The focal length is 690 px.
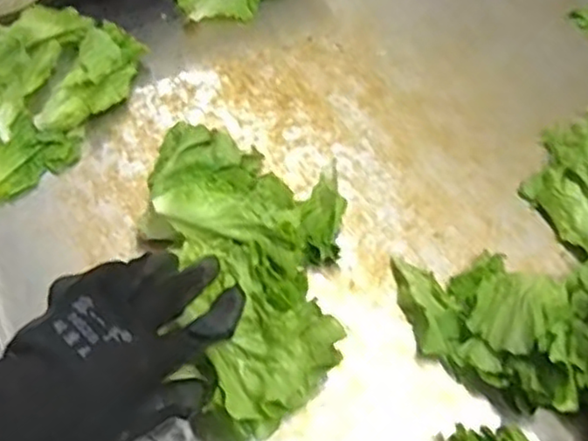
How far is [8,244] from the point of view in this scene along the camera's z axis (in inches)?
20.92

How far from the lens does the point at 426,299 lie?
1.697ft

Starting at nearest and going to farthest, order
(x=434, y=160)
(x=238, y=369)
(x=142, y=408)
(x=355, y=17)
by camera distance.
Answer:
1. (x=142, y=408)
2. (x=238, y=369)
3. (x=434, y=160)
4. (x=355, y=17)

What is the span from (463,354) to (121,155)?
31.2cm

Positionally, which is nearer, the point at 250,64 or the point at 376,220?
the point at 376,220

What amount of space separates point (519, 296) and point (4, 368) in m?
0.344

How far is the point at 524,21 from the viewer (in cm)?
66.9

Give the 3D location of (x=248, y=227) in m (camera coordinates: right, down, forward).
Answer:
(-0.031, 0.005, 0.469)

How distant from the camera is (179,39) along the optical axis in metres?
0.624

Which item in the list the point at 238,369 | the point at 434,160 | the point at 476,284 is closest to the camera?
the point at 238,369

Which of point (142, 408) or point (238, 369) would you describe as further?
point (238, 369)

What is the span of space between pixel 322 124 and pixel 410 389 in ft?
0.761

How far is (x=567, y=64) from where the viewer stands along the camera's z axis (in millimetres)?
650

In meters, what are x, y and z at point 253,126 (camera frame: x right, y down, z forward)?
(-0.035, -0.082, 0.595)

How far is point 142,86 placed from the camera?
60.0 centimetres

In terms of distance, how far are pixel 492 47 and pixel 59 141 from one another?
1.322 feet

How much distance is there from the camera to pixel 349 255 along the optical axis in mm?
550

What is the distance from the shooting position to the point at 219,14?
634 mm

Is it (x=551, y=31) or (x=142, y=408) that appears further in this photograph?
(x=551, y=31)

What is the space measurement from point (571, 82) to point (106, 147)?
1.382 ft

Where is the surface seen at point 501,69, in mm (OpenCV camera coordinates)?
(191, -140, 646)

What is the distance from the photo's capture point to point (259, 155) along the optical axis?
57.3 centimetres

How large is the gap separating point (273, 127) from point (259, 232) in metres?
0.158
